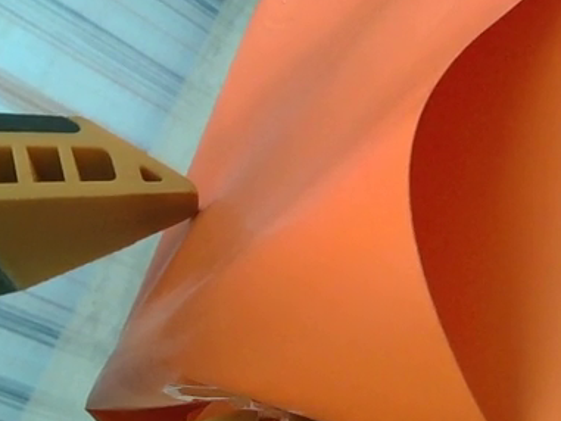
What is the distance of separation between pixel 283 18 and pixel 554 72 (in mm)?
130

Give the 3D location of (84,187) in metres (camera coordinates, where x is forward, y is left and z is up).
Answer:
(0.142, 0.048, 0.006)

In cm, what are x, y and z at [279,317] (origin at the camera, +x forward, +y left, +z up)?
(7.3, 0.0, -1.3)

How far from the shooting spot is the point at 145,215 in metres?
0.156

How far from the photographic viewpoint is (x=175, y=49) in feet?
2.342

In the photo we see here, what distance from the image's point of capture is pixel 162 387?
10.9 centimetres

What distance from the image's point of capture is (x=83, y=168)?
15.1 cm

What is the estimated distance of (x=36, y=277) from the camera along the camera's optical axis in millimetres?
168

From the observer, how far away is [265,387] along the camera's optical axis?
2.95 inches

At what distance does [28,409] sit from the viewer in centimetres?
56.3

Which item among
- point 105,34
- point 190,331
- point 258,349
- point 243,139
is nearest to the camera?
point 258,349

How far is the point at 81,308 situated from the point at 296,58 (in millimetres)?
484

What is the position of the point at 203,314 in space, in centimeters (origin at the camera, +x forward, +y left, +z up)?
(9.3, 1.2, -1.7)

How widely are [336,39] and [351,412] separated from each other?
0.093 m

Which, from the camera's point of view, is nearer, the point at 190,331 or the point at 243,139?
the point at 190,331

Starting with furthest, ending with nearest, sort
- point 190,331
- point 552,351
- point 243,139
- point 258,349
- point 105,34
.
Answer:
1. point 105,34
2. point 243,139
3. point 190,331
4. point 258,349
5. point 552,351

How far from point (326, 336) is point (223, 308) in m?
0.025

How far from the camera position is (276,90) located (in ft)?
0.509

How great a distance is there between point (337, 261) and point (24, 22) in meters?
0.678

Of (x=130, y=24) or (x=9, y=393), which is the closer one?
(x=9, y=393)

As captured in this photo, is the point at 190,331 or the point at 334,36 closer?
the point at 190,331

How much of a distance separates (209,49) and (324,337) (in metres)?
0.613

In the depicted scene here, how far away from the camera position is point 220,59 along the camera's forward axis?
573mm
